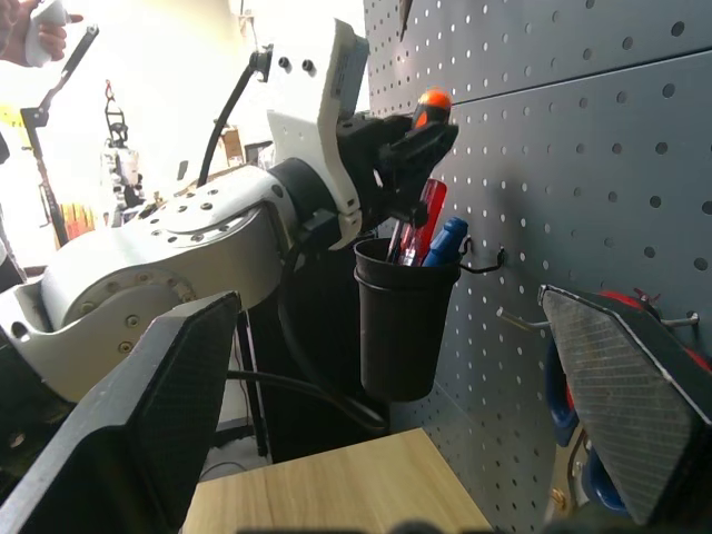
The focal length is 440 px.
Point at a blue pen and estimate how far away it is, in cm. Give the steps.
Pixel: (445, 238)
Endpoints: (439, 266), (459, 218)
Size in the image = sqrt((459 - 439)^2 + (266 - 218)^2) = 52 px
True size ≈ 3.8 cm
Distance from the camera = focal length * true size / size in the image = 440 * 3.8 / 52 = 32.2 cm
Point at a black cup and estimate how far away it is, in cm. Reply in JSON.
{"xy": [403, 323], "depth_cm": 31.4}
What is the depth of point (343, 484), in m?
0.482
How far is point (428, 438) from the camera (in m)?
0.541
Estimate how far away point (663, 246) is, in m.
0.197
